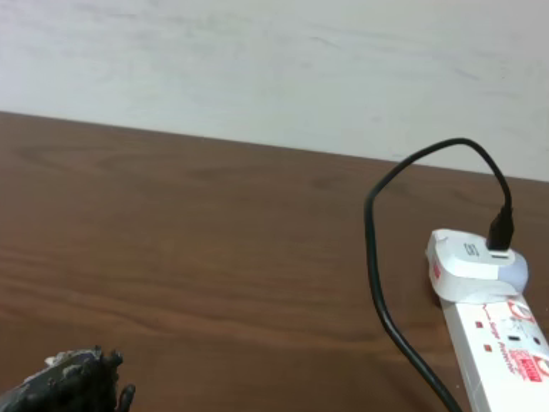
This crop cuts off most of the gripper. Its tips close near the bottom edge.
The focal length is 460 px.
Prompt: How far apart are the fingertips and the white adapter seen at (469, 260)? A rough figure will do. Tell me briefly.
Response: It measures 0.26 m.

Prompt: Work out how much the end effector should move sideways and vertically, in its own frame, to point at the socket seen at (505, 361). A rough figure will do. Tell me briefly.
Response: Shift 0.11 m to the right and 0.13 m down.

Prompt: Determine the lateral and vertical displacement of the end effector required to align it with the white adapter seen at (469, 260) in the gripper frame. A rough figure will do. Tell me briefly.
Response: Go 0.10 m to the right and 0.09 m down.

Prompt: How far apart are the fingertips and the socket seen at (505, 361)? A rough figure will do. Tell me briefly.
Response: It measures 0.24 m.

